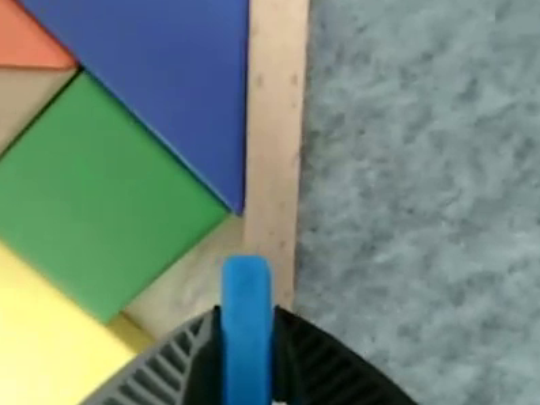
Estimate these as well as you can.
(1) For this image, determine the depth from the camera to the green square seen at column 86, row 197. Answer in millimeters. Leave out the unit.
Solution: 111
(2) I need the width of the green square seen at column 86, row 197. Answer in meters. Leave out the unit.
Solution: 0.034
